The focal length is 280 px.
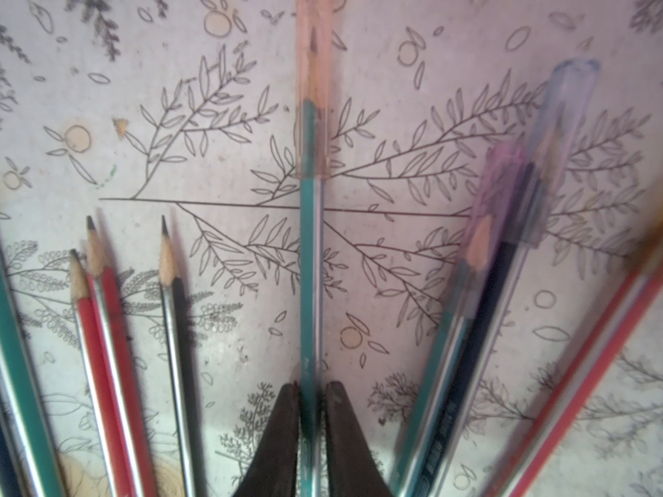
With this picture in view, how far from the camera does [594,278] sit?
95 mm

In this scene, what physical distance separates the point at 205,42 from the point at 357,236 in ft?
0.237

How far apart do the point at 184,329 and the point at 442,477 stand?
10.1cm

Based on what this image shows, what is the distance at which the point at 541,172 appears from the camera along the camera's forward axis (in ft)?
0.278

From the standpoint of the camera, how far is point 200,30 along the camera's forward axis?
8.0 cm

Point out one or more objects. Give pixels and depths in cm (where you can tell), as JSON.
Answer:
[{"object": "clear orange protective cover", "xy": [314, 86]}, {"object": "teal pencil", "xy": [310, 259], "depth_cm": 8.9}]

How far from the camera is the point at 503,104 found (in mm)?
86

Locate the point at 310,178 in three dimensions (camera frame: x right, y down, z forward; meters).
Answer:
(-0.007, -0.020, 0.085)

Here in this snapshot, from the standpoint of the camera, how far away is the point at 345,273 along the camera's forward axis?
93 millimetres

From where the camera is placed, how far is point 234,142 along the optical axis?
0.279 feet

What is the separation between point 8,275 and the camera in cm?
8.9

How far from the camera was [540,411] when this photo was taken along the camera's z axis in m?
0.101

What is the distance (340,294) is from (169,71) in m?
0.085

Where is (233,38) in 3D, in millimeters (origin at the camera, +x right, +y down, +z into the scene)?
(-30, -59, 81)

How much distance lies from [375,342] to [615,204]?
8.3 cm

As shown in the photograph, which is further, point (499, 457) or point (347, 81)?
point (499, 457)
